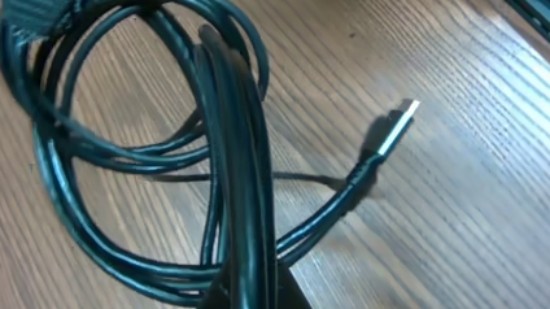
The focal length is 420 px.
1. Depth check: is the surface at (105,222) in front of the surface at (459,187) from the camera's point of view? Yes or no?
no
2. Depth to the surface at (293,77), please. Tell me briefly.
The camera is 35.9 centimeters from the surface at (293,77).
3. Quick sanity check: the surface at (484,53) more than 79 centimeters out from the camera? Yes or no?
no
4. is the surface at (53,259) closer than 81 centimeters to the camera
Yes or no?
yes
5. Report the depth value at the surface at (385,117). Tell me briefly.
The surface at (385,117) sits about 33.4 centimeters away.
